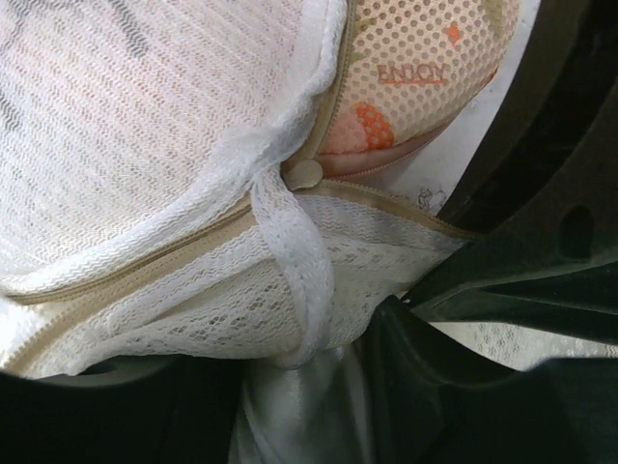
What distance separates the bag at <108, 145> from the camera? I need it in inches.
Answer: I'd estimate 4.1 inches.
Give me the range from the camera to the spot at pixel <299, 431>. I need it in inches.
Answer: 4.2 inches, roughly.
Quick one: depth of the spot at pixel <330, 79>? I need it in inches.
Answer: About 4.4 inches.
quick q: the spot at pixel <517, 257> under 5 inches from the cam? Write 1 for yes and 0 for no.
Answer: 1
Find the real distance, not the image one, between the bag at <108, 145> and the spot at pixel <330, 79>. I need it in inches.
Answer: 2.3 inches or so.
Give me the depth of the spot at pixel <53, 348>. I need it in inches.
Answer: The depth is 3.7 inches.
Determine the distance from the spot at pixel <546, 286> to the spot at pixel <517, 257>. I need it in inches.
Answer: Around 0.9 inches, point to point.
